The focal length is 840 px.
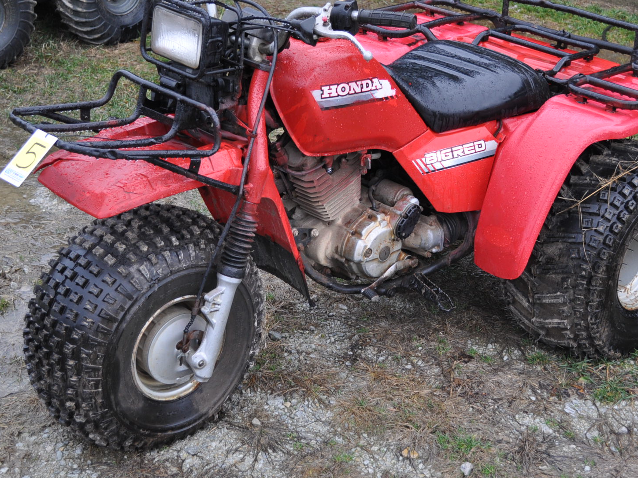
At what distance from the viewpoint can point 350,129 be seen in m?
2.80

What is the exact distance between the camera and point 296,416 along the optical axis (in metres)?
3.07

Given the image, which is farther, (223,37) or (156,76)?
(156,76)

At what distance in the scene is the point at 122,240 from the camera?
103 inches

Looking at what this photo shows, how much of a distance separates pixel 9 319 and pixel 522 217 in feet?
7.06

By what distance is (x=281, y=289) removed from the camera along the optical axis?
153 inches

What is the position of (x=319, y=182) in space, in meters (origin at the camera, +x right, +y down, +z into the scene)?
(0.00, -0.20, 2.92)

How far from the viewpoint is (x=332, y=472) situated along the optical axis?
9.23ft

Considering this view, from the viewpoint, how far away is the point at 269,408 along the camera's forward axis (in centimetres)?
310

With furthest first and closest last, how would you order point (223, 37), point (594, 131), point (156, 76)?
point (156, 76) > point (594, 131) > point (223, 37)

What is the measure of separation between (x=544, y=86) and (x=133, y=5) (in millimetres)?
4765

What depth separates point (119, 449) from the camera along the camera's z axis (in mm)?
2769

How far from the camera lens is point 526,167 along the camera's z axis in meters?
3.02

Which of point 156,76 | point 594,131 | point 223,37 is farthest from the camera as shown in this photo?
point 156,76

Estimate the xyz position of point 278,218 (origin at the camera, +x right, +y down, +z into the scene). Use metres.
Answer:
(-0.13, -0.07, 2.82)

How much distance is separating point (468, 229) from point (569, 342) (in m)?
0.58

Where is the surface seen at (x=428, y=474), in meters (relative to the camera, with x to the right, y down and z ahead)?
(0.37, 0.78, 2.82)

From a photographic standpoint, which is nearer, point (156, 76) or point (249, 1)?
point (249, 1)

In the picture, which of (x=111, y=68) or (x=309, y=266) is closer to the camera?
(x=309, y=266)

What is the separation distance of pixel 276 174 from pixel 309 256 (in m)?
0.34

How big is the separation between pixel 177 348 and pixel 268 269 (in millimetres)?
547

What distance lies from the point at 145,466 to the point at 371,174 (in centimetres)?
134

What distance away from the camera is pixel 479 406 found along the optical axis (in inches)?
123
